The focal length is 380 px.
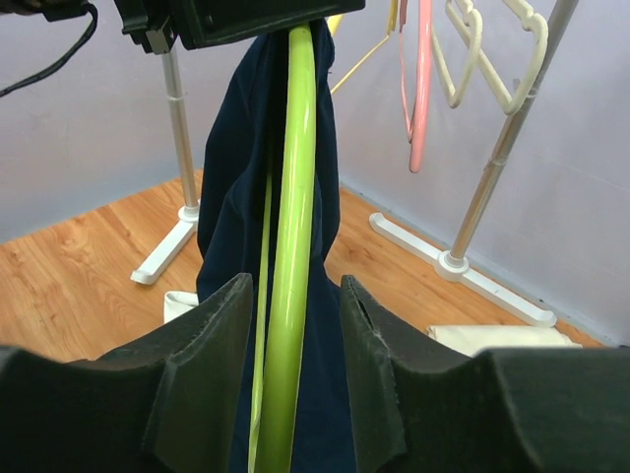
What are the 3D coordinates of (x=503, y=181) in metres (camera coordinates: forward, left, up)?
(0.673, -0.338, 0.092)

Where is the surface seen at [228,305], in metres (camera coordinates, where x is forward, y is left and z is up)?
(0.108, 0.023, -0.020)

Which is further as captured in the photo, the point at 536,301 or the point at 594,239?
the point at 536,301

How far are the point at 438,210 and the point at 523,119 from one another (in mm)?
320

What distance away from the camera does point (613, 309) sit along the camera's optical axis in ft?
2.07

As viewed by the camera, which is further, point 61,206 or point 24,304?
point 61,206

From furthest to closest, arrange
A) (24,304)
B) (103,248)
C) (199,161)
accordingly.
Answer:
(199,161) → (103,248) → (24,304)

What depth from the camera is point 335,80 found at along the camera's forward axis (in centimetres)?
83.1

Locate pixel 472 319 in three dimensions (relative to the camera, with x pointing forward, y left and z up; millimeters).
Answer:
(640, -268, -144)

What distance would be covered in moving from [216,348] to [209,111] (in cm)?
91.2

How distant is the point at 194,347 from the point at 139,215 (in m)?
0.76

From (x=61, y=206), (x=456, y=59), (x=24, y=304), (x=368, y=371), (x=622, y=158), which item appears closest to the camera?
(x=368, y=371)

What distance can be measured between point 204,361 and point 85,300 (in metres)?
0.62

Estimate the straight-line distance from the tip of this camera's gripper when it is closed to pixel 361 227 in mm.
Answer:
664

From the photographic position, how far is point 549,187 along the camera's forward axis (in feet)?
2.04

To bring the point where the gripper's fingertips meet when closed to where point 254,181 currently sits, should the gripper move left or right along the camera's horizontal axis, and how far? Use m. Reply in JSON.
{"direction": "left", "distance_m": 0.026}

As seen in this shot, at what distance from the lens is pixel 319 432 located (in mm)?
282

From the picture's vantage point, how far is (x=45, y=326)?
0.56 meters

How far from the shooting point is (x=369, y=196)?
89.6cm

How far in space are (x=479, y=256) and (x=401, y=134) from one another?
29.2cm

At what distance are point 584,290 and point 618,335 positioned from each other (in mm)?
91

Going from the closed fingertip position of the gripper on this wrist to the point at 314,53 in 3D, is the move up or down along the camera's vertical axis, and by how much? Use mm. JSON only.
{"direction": "up", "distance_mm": 107}

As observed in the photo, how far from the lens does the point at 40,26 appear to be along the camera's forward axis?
1.981ft

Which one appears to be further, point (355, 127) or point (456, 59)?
point (355, 127)

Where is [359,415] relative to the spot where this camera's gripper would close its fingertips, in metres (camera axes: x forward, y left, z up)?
(-0.058, -0.018, -0.024)

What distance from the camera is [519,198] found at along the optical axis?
665 millimetres

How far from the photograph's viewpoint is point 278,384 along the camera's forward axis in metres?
0.11
